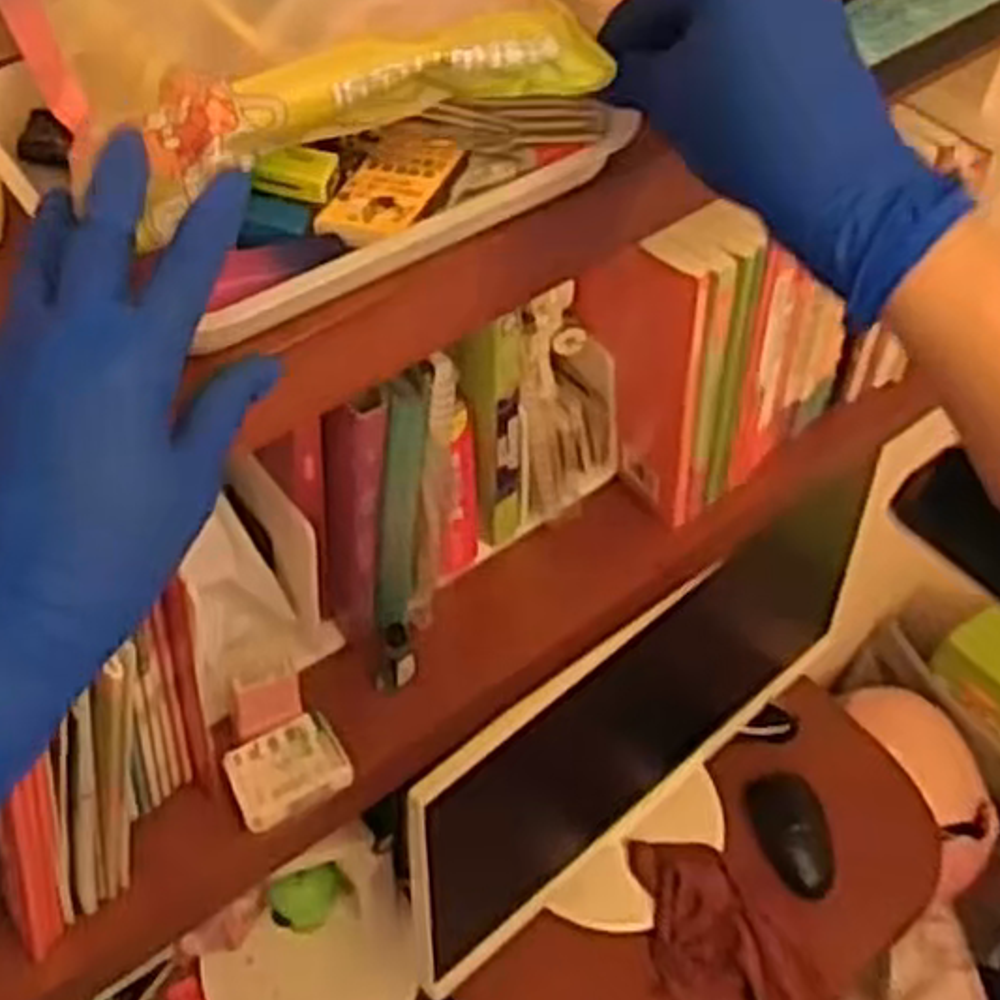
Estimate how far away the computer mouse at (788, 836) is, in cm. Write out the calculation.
Edge pixels: (766, 773), (824, 898)
Physical size ~ 12.5 cm
Apparent size = sqrt((824 - 766)**2 + (898 - 773)**2) = 138 px
Focal length ~ 1310 px
Distance from the camera = focal length * physical size / apparent size = 1310 * 12.5 / 138 = 118.7 cm
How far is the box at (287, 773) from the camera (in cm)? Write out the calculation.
Edge pixels: (233, 800), (340, 741)
Physical size ~ 6.6 cm
Apparent size = sqrt((340 - 233)**2 + (800 - 741)**2) = 122 px
Distance from the camera = focal length * physical size / apparent size = 1310 * 6.6 / 122 = 70.9 cm
